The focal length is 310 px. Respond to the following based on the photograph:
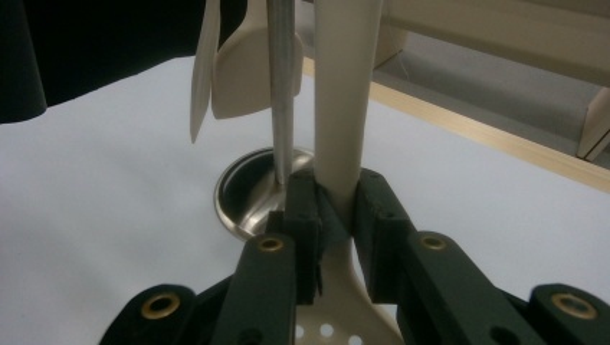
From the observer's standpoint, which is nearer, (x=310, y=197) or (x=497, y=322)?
(x=497, y=322)

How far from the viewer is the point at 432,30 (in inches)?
58.34

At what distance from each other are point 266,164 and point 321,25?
271mm

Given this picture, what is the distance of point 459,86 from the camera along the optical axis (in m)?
1.813

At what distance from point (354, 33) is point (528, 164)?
1.351 ft

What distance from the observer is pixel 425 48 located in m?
2.151

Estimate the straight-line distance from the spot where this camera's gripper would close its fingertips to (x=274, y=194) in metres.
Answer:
0.214

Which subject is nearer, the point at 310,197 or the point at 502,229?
the point at 310,197

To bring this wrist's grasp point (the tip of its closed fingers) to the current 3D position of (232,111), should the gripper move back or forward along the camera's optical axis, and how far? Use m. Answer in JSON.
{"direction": "forward", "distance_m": 0.163}

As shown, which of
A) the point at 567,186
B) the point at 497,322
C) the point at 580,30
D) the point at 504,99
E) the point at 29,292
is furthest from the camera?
the point at 504,99

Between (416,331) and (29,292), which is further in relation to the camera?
(29,292)

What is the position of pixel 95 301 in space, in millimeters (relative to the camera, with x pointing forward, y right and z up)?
(247, -166, -103)

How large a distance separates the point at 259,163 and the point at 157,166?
0.117 m

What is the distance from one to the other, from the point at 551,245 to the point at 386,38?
176.3 centimetres

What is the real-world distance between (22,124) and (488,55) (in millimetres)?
2470

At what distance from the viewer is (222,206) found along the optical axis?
1.012 feet

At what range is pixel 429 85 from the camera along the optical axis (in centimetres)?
180.8

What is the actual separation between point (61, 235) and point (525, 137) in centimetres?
178.5

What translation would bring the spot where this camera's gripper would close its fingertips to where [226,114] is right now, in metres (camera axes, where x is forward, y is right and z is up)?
(0.163, -0.077, 0.058)

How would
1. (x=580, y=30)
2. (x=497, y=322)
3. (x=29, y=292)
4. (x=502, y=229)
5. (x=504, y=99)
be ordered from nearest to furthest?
1. (x=497, y=322)
2. (x=29, y=292)
3. (x=502, y=229)
4. (x=580, y=30)
5. (x=504, y=99)

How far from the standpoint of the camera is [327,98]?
0.087 metres

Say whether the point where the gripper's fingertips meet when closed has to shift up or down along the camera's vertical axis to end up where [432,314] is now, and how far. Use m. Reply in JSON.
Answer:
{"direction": "down", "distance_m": 0.019}

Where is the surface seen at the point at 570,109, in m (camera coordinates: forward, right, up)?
(1.685, 1.445, 0.339)

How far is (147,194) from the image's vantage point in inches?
12.78

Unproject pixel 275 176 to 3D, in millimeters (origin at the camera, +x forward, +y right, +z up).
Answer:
(325, -30, -4)

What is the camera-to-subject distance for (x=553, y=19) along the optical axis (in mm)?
1200

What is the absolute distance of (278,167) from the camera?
0.309 metres
